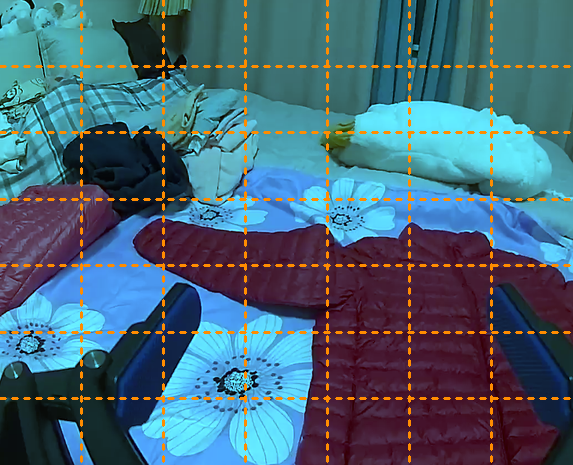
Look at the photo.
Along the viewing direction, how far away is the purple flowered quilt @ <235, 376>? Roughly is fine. 16 inches.
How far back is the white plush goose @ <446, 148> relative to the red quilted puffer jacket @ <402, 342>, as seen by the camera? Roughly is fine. 13 inches.
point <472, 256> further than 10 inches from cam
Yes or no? Yes.
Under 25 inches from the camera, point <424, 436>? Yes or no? Yes.
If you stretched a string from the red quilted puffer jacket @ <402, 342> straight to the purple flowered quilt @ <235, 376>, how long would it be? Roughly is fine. 8 inches.
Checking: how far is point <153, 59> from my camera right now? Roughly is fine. 51 inches.
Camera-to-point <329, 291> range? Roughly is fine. 19 inches.
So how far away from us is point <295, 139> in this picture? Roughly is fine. 43 inches.
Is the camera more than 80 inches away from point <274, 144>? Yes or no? No.
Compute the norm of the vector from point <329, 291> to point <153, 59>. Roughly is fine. 52 inches.
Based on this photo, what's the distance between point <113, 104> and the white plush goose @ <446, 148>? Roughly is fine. 42 inches.
